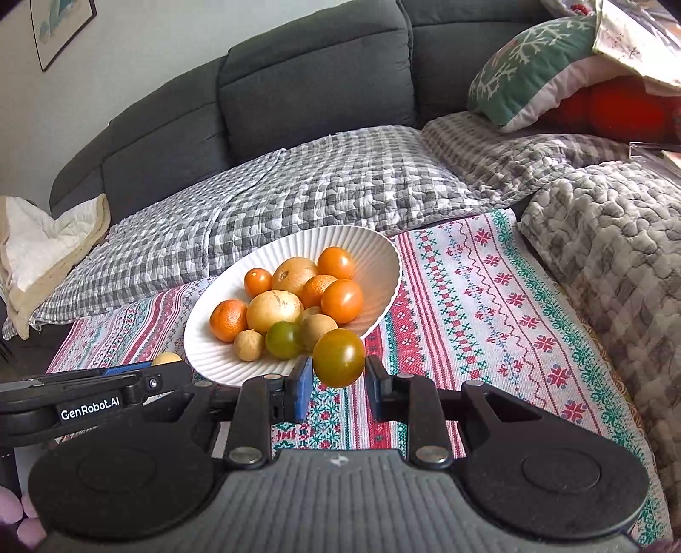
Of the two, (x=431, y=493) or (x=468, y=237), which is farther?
(x=468, y=237)

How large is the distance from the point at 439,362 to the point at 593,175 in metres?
0.249

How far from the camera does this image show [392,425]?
187mm

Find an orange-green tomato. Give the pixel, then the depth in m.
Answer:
(339, 358), 0.133 m

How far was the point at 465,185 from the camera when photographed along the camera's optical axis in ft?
1.174

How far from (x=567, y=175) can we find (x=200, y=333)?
402 mm

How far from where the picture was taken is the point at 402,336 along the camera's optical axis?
0.246 meters

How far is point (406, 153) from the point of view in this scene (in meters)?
0.475

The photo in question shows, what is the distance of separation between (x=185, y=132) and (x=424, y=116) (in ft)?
2.396

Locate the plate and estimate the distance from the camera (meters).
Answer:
(200, 345), 0.264 meters

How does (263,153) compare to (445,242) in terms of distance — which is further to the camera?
(263,153)

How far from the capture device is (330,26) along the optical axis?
0.639 m

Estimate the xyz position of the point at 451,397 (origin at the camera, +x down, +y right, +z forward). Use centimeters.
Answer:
(3.4, 3.6, 9.1)

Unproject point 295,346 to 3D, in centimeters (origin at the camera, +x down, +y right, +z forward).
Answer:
(4.2, -3.1, 22.7)

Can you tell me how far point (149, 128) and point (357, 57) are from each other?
74.7cm

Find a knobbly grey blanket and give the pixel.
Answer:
(605, 238)

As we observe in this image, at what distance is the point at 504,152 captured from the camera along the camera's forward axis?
343 mm

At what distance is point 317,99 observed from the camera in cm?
71.9

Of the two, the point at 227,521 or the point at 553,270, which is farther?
the point at 553,270

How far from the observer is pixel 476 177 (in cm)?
37.2
